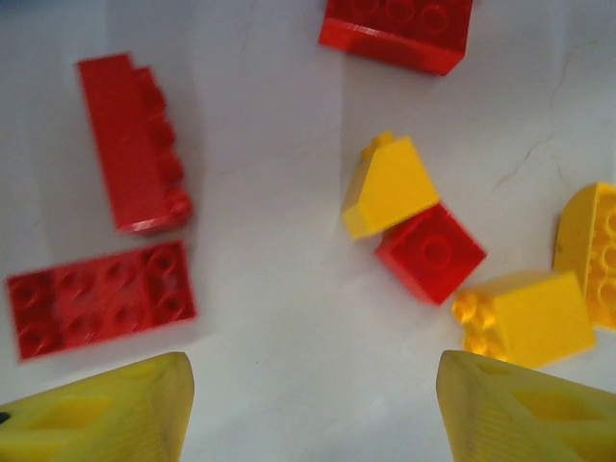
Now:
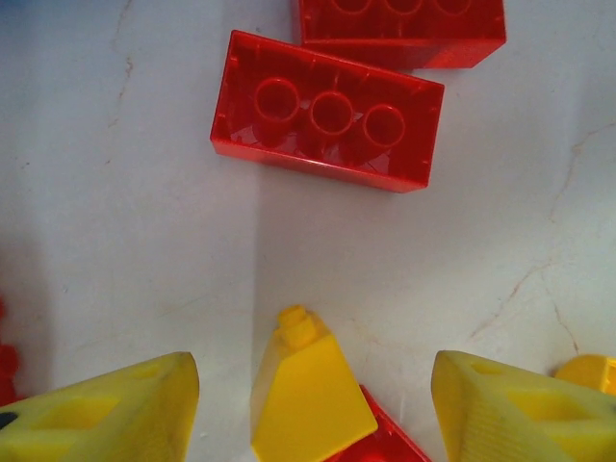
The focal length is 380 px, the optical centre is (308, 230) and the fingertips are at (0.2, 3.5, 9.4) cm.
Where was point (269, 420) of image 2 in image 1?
[368, 186]
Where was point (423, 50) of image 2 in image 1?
out of view
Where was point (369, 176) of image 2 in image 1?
[424, 50]
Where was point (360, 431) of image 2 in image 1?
[428, 199]
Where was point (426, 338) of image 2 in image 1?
[465, 183]
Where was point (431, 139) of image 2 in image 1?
[466, 26]
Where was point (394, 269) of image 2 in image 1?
[439, 132]
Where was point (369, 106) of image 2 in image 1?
[424, 6]
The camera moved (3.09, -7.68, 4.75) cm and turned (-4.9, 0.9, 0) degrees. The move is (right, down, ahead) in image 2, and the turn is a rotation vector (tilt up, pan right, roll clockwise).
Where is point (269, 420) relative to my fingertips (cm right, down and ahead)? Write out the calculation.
Same point in image 1: (368, 186)
Lens distortion: small
With the camera's turn undone = (368, 186) rotated by (4.9, -0.9, 0) degrees = (363, 153)
Shift in y = 153 - 420 = -267 px
Pixels from centre = 153 - 230 = -77 px
Depth = (focal length * move down - pixels from centre * move ahead) / shift = (380 * (-7.68) - (-77) * 4.75) / (-267) = (-2918.4 - (-365.75)) / (-267) = -2552.65 / (-267) = 9.6 cm
Right of the camera = (x - centre x) * depth / focal length = (269 - 308) * 9.6 / 380 = -1.0 cm
Down from the camera = (y - centre y) * depth / focal length = (420 - 230) * 9.6 / 380 = 4.8 cm
Offset = (right, down, depth) - fingertips = (-1.0, 4.8, 9.6) - (0.2, 3.5, 9.4) = (-1.2, 1.3, 0.2) cm
Is that point where the fingertips would close? maybe
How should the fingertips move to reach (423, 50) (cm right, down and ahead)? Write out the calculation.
Same point in image 1: out of view, so can't triangulate
Estimated depth ≈ 11.6 cm
Right of the camera = (x - centre x) * depth / focal length = (423 - 308) * 11.6 / 380 = 3.5 cm
Down from the camera = (y - centre y) * depth / focal length = (50 - 230) * 11.6 / 380 = -5.5 cm
Offset = (right, down, depth) - fingertips = (3.5, -5.5, 11.6) - (0.2, 3.5, 9.4) = (3.3, -9.0, 2.2) cm
Is that point where the fingertips would close? no
